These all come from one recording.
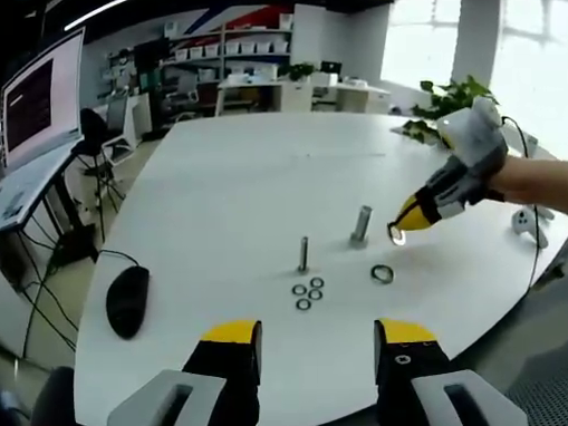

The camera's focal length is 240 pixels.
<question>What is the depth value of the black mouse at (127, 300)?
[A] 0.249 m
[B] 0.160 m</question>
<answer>A</answer>
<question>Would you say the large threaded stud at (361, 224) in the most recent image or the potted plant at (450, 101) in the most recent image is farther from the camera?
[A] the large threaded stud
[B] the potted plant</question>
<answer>B</answer>
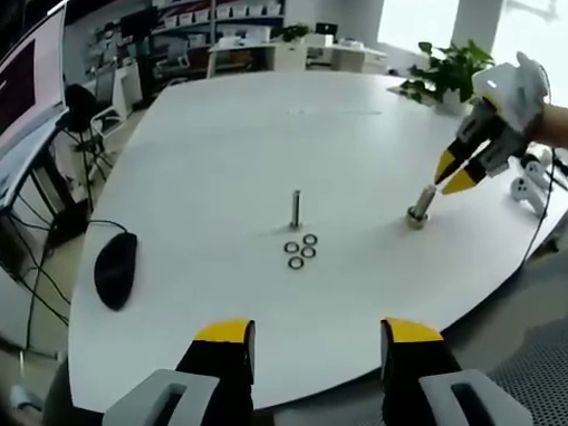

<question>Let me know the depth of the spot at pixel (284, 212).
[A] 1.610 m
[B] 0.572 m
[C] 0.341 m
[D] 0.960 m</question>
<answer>C</answer>
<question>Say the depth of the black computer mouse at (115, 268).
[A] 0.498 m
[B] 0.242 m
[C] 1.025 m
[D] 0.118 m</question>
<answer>B</answer>
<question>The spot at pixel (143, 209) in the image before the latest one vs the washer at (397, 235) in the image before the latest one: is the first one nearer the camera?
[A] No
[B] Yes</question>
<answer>A</answer>
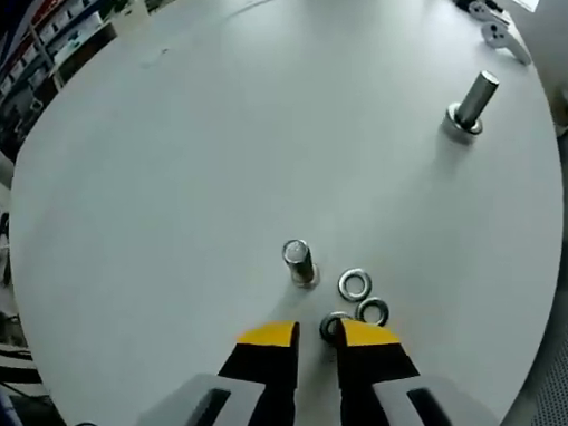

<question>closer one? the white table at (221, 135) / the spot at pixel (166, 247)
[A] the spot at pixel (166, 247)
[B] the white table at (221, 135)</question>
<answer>A</answer>
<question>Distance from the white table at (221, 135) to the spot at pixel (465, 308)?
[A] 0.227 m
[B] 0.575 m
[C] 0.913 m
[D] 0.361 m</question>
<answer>A</answer>
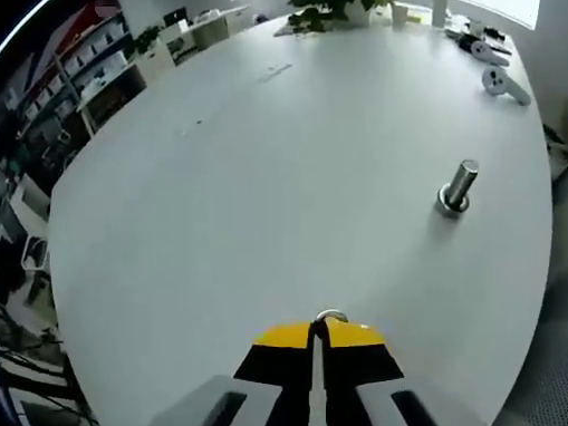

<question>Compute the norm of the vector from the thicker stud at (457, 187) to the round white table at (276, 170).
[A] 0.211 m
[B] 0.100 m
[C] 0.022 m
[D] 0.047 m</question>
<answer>A</answer>
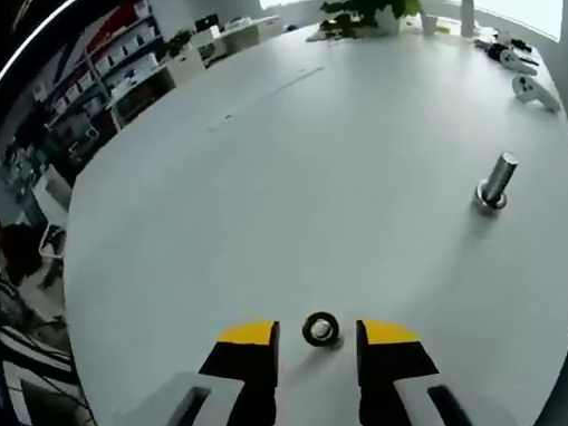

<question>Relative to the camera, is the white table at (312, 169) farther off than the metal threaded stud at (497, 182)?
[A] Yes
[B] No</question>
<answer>A</answer>
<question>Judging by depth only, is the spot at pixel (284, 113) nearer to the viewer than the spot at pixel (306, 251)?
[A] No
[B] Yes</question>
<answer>A</answer>
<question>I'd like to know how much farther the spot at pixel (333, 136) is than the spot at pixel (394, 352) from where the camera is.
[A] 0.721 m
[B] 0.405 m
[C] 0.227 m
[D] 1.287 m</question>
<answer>C</answer>
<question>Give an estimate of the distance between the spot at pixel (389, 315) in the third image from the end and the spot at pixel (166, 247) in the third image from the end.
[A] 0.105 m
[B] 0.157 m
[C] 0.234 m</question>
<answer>B</answer>
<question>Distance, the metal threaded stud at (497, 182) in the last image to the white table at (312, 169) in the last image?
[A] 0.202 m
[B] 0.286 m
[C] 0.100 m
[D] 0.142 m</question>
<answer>A</answer>
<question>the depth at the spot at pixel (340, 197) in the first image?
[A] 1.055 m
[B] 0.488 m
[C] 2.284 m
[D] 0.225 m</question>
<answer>B</answer>
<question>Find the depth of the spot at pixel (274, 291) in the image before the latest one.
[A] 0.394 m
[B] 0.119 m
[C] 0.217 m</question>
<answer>C</answer>
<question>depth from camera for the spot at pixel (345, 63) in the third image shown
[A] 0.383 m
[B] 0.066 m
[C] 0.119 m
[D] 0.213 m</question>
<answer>D</answer>
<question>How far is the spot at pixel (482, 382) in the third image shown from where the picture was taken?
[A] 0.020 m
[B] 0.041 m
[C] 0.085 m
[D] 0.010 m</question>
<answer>C</answer>
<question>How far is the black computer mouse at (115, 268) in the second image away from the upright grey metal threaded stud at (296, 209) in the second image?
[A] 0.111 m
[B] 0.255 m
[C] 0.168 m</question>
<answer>B</answer>
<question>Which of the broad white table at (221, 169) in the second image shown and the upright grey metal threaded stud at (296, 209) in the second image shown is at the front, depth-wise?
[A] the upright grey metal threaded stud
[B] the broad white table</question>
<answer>A</answer>
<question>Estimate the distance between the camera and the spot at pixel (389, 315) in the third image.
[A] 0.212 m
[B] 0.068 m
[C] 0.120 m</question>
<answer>C</answer>
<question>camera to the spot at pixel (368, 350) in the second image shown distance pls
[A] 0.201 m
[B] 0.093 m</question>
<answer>A</answer>
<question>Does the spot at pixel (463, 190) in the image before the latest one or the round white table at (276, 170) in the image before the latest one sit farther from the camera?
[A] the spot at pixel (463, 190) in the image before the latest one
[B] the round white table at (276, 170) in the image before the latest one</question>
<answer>B</answer>
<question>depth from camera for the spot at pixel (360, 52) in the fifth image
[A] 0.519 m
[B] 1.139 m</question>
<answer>A</answer>
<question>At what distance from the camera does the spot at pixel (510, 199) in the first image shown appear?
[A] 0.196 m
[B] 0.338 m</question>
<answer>A</answer>
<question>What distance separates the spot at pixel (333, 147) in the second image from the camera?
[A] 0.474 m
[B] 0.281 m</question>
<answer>A</answer>
